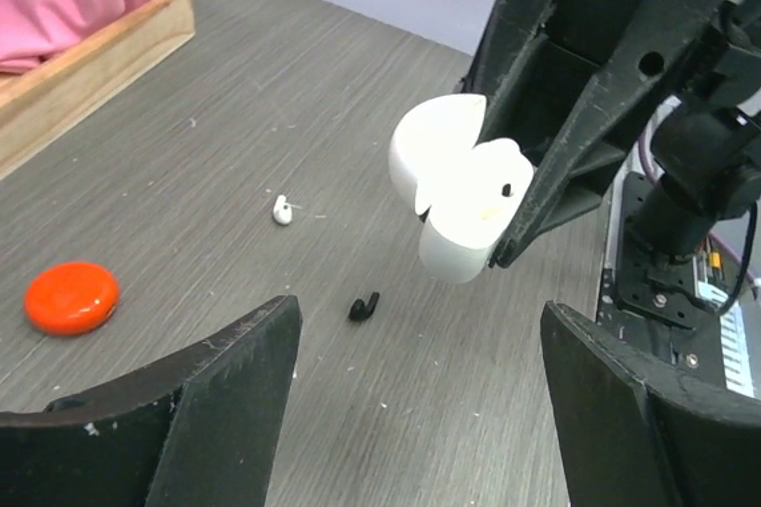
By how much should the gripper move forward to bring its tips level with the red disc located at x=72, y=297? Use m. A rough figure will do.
0.09 metres
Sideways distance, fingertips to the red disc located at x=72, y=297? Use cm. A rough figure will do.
left 21 centimetres
